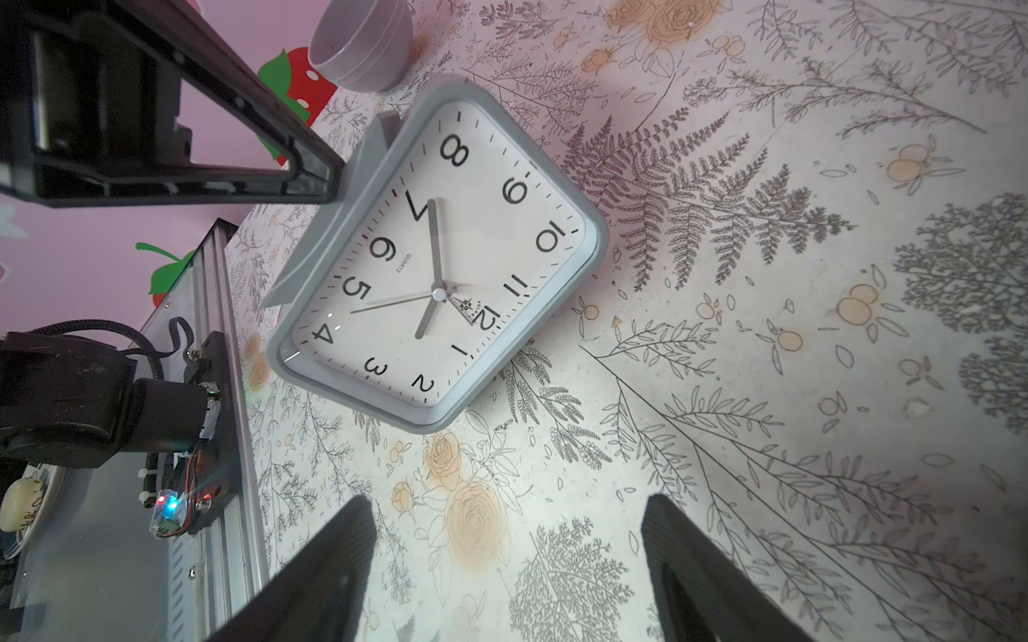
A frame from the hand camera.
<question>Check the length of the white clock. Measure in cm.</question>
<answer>13.8 centimeters</answer>
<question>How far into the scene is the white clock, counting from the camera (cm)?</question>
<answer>15.7 centimeters</answer>
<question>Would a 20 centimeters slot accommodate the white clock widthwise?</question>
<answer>Yes</answer>
